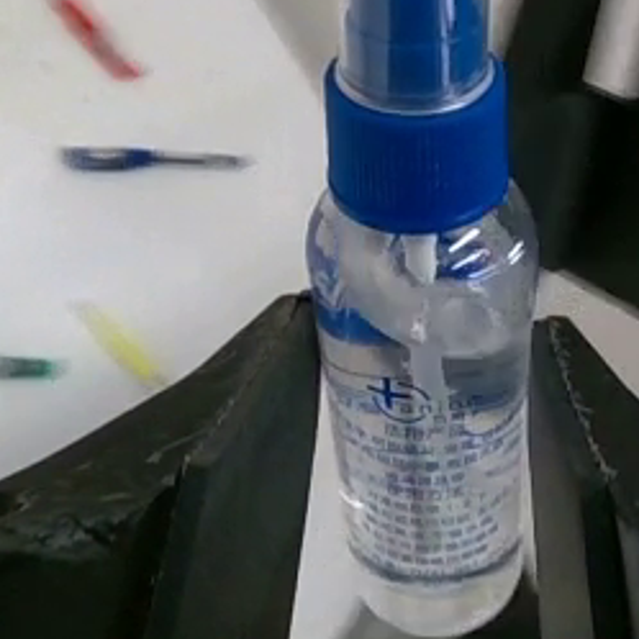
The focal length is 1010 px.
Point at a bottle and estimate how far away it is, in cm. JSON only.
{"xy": [419, 232], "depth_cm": 12.0}
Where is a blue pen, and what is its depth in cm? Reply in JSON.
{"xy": [83, 155], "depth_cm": 58.0}
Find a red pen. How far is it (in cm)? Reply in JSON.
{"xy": [70, 11], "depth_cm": 62.8}
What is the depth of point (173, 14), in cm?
71.8
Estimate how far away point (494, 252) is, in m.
0.126
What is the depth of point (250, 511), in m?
0.096
